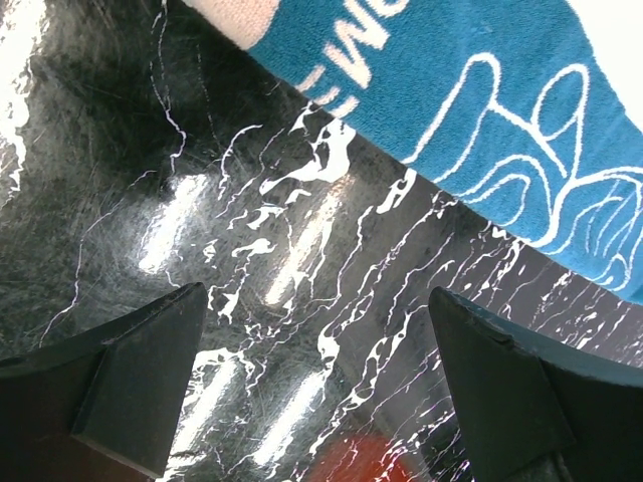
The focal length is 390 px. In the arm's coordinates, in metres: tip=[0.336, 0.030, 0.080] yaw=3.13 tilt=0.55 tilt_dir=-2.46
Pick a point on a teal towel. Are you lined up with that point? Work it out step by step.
Teal towel: pixel (482, 100)
Going straight down, the gripper lands at: (262, 220)
Offset right in the picture ≈ 0.120 m
Offset up in the picture ≈ 0.055 m
Picture right, in the arm's axes = (cos(yaw), sin(yaw)) = (cos(3.13), sin(3.13)) = (-1.000, 0.012)
Picture up, in the arm's axes = (-sin(yaw), cos(yaw)) = (-0.012, -1.000)
Move = offset right · picture right + offset up · picture up = 0.120 · (-1.000, 0.012) + 0.055 · (-0.012, -1.000) = (-0.121, -0.054) m
Target = tip + move = (0.336, 0.030) + (-0.121, -0.054) = (0.215, -0.024) m
Length of the move = √((-0.121)² + (-0.054)²) = 0.133 m
Lined up (within 0.02 m)? 0.133 ≥ 0.02, so no
